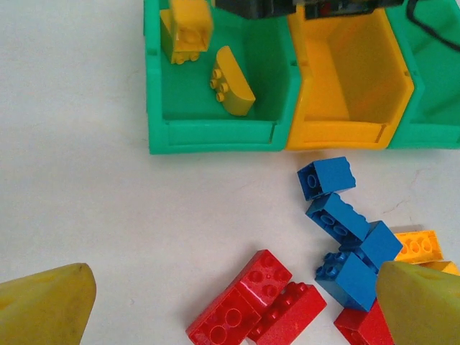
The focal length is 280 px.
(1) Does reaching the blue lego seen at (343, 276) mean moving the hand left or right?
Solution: I'm going with right.
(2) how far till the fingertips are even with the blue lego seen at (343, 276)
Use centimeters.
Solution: About 10.5 centimeters along the axis.
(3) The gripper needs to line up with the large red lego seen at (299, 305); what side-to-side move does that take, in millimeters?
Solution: 51 millimeters to the right, more or less.
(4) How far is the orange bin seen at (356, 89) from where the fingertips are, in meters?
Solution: The orange bin seen at (356, 89) is 0.297 meters away.
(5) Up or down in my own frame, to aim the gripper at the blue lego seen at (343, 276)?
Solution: For pointing at the blue lego seen at (343, 276), the required vertical shift in the gripper frame is down.
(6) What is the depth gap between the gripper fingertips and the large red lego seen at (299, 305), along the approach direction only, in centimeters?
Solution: About 8.2 centimeters along the axis.
